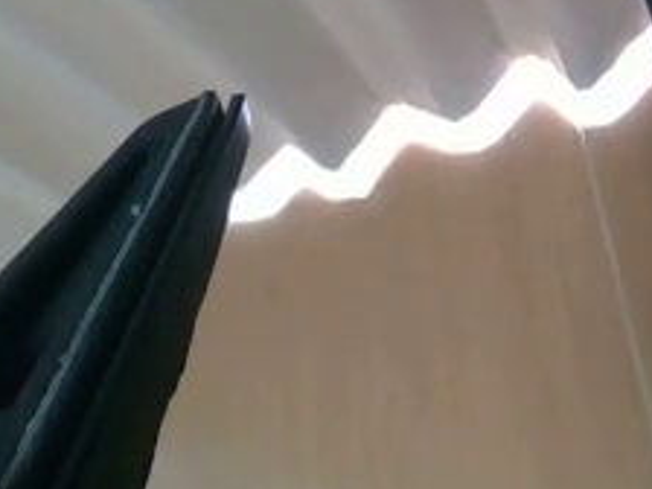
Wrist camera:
[INFO] the spot at pixel column 272, row 307 or the spot at pixel column 598, row 16 farther away: The spot at pixel column 272, row 307
[INFO] closer to camera (the spot at pixel column 519, row 187 vs the spot at pixel column 138, row 251): The spot at pixel column 138, row 251
[INFO] estimated 3D distance, the spot at pixel column 356, row 277 to the spot at pixel column 598, row 16: 43.3 cm
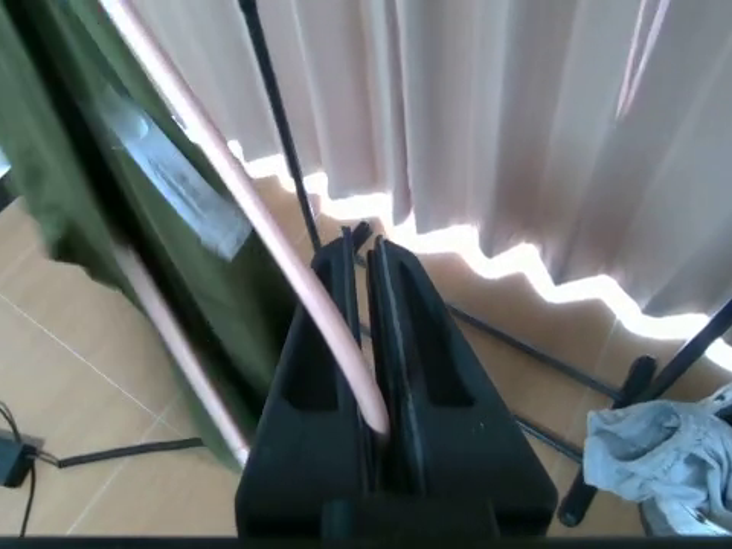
[INFO] the spot at pixel column 467, row 234 or the spot at pixel column 414, row 37 farther away: The spot at pixel column 467, row 234
[INFO] closer to camera (the spot at pixel column 17, row 227 vs the spot at pixel column 529, row 343): The spot at pixel column 529, row 343
[INFO] estimated 3D distance, the spot at pixel column 243, row 58 to the spot at pixel column 529, row 343: 87.9 cm
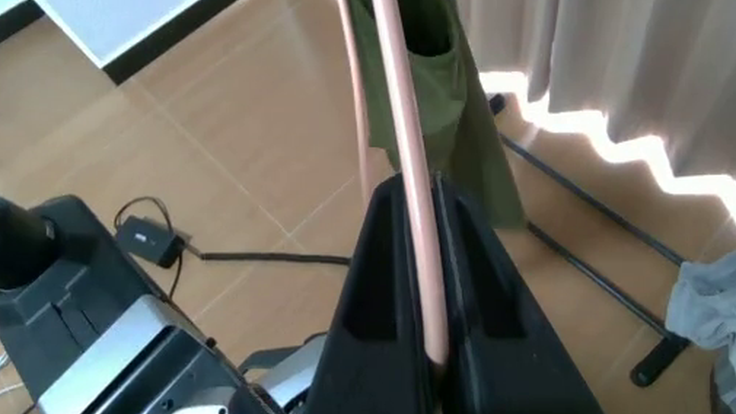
[INFO] the spot at pixel column 633, row 152 or the spot at pixel column 181, row 50 farther away: The spot at pixel column 181, row 50
[INFO] closer to camera (the spot at pixel column 203, row 169 vs the spot at pixel column 561, row 136): The spot at pixel column 561, row 136
[INFO] estimated 3D distance, the spot at pixel column 561, row 136 to the spot at pixel column 181, row 50: 140.4 cm
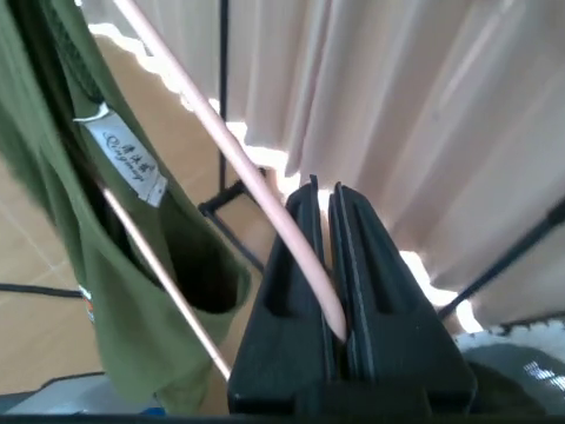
[INFO] the spot at pixel column 547, row 104 or the spot at pixel column 256, row 94 farther away: The spot at pixel column 256, row 94
[INFO] closer to camera (the spot at pixel column 135, row 46 vs the spot at pixel column 377, row 87): The spot at pixel column 377, row 87
[INFO] estimated 3D distance, the spot at pixel column 64, row 289 to the spot at pixel column 377, row 87: 99.3 cm
